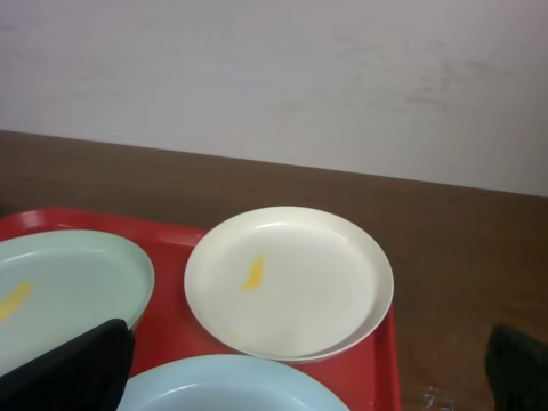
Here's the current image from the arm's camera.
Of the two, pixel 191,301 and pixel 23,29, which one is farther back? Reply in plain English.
Pixel 23,29 sits farther back.
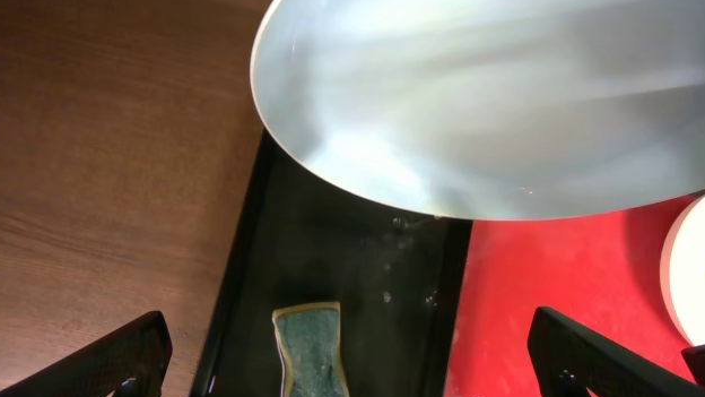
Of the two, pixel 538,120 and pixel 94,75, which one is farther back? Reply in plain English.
Pixel 94,75 sits farther back.
